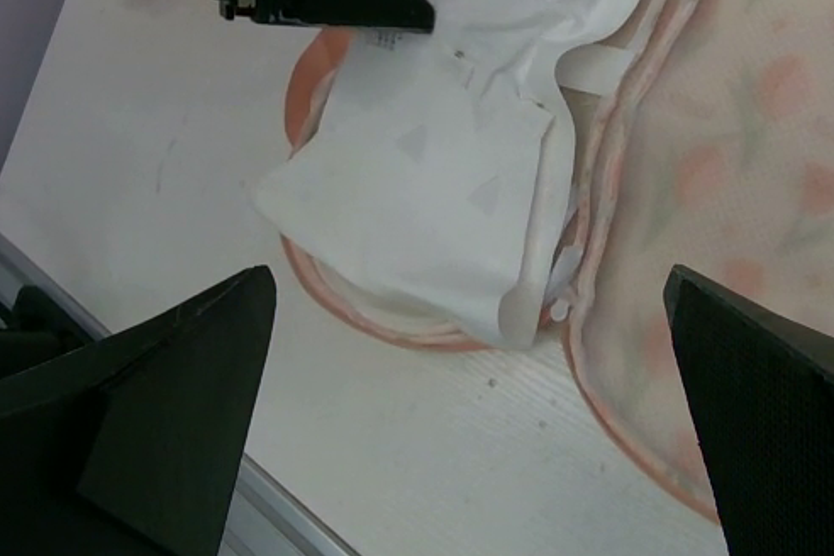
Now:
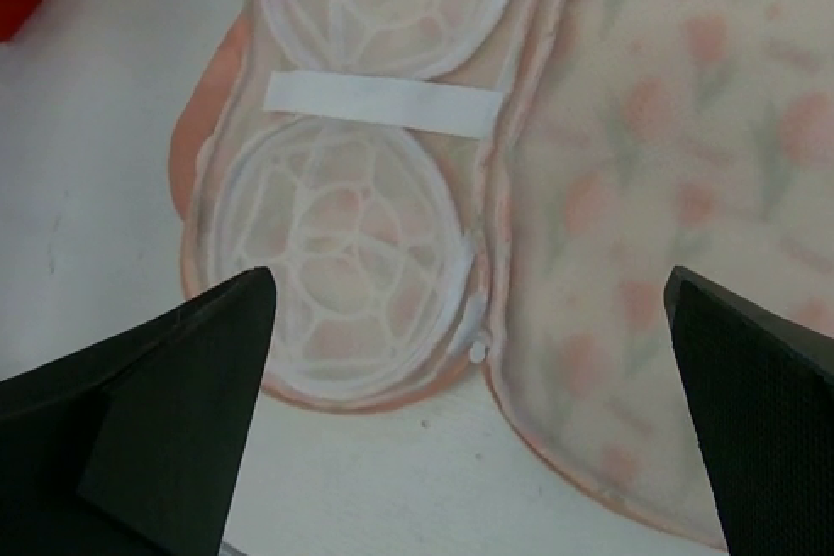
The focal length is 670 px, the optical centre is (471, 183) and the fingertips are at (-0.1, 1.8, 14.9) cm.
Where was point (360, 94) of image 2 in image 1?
[488, 40]
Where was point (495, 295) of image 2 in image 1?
[590, 253]
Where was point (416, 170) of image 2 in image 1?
[528, 118]
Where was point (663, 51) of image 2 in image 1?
[810, 30]
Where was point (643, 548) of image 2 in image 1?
[705, 545]
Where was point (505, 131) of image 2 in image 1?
[629, 91]
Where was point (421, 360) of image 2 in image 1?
[497, 308]
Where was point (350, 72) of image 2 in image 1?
[481, 20]
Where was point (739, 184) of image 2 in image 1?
out of view
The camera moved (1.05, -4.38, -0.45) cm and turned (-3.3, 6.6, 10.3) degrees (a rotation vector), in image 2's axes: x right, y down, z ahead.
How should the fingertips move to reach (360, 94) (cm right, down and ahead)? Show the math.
Match in image 1: (488, 40)
Lens distortion: small
Corrected for the turn = (488, 40) rotated by (3.3, -6.6, -10.3) degrees = (381, 5)
Disparity in y = 5 − 94 = -89 px
Pixels from centre = 5 − 183 = -178 px
Depth = (focal length × move down − pixels from centre × move ahead) / disparity = (670 × (-4.38) − (-178) × (-0.45)) / (-89) = (-2934.6 − 80.1) / (-89) = -3014.7 / (-89) = 33.9 cm
Right of the camera = (x − centre x) × depth / focal length = (360 − 471) × 33.9 / 670 = -5.6 cm
Down from the camera = (y − centre y) × depth / focal length = (94 − 183) × 33.9 / 670 = -4.5 cm
Offset = (right, down, depth) − fingertips = (-5.6, -4.5, 33.9) − (-0.1, 1.8, 14.9) = (-5.5, -6.3, 19.0) cm
Between the fingers? no
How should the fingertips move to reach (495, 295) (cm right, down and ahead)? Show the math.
Match in image 1: (590, 253)
Lens distortion: small
Corrected for the turn = (590, 253) rotated by (3.3, -6.6, -10.3) degrees = (519, 198)
Disparity in y = 198 − 295 = -97 px
Pixels from centre = 198 − 183 = 15 px
Depth = (focal length × move down − pixels from centre × move ahead) / disparity = (670 × (-4.38) − 15 × (-0.45)) / (-97) = (-2934.6 − (-6.75)) / (-97) = -2927.85 / (-97) = 30.2 cm
Right of the camera = (x − centre x) × depth / focal length = (495 − 471) × 30.2 / 670 = 1.1 cm
Down from the camera = (y − centre y) × depth / focal length = (295 − 183) × 30.2 / 670 = 5.0 cm
Offset = (right, down, depth) − fingertips = (1.1, 5.0, 30.2) − (-0.1, 1.8, 14.9) = (1.2, 3.2, 15.3) cm
Between the fingers? no
